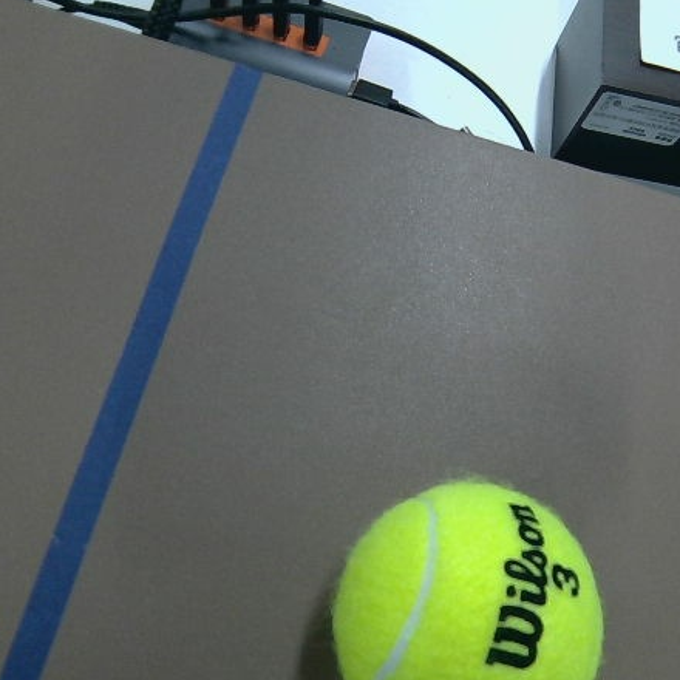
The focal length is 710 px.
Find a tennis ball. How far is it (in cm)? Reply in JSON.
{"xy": [467, 614], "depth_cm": 15.9}
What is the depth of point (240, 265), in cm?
23.4
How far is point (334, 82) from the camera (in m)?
0.34
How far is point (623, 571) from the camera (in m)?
0.23
